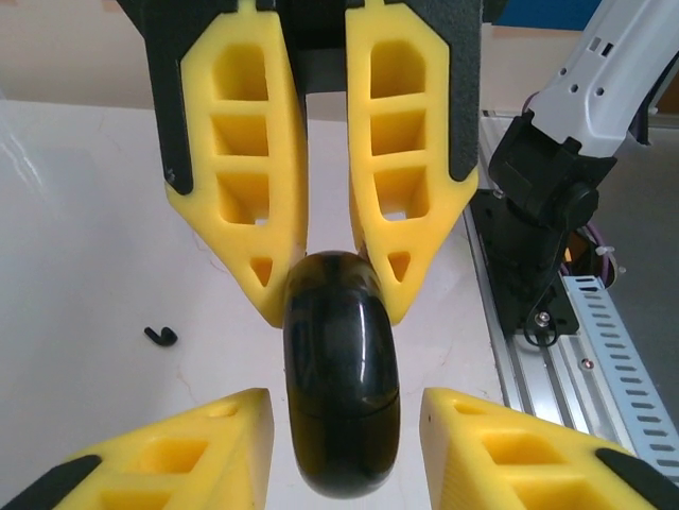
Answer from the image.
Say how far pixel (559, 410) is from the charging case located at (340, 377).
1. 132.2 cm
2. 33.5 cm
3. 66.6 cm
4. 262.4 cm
2
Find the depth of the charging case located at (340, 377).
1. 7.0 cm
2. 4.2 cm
1
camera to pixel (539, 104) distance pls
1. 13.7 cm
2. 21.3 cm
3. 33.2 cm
3
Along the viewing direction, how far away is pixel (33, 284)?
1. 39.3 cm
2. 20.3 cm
1
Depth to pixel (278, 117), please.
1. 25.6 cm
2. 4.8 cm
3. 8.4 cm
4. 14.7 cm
3
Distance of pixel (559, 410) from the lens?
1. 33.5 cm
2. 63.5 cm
1
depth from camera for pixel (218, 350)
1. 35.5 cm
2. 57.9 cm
1
